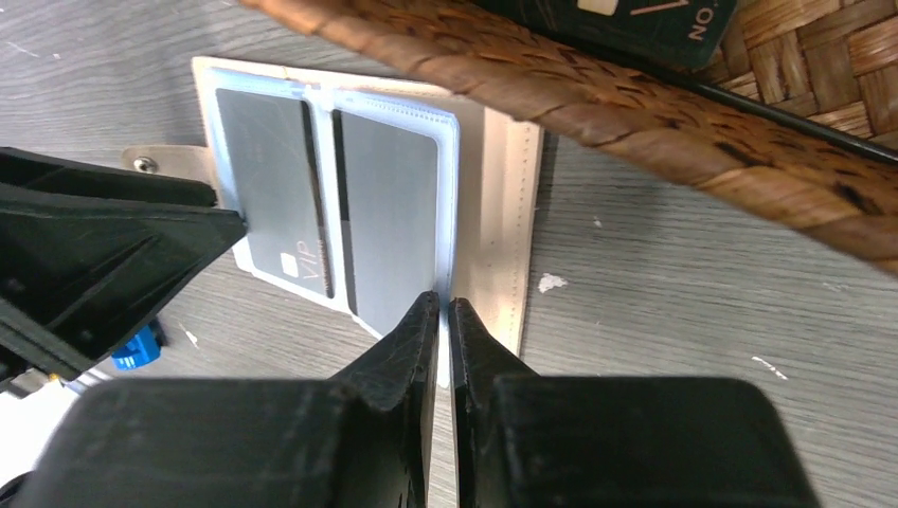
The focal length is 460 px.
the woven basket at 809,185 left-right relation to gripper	right
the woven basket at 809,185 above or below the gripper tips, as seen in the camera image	above
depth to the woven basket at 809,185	4.4 cm
